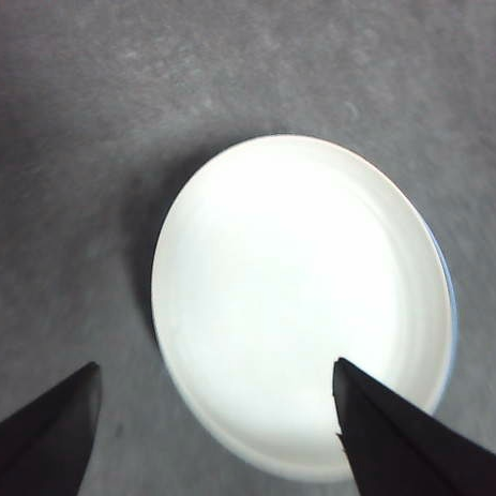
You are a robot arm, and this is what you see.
Q1. Left or right: where is the white plate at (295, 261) relative to the jaws?
A1. Right.

Q2. How far forward must the end effector still travel before its fingertips draw even with the white plate?
A2. 19.4 cm.

